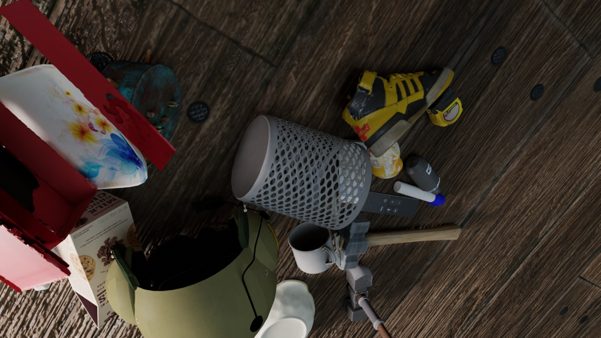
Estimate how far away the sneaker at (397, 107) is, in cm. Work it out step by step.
Edge pixels: (450, 69), (370, 152)
Actual size across the line of sight ≈ 20.1 cm
Size in the image = √((450 - 370)² + (152 - 69)²) = 115 px
Focal length ≈ 430 px
Depth = focal length × actual size / size in the image = 430 × 20.1 / 115 = 75.2 cm
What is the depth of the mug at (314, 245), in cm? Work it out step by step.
Edge pixels: (311, 223), (311, 274)
Actual size across the line of sight ≈ 9.9 cm
Size in the image = 274 - 223 = 51 px
Depth = focal length × actual size / size in the image = 430 × 9.9 / 51 = 83.5 cm
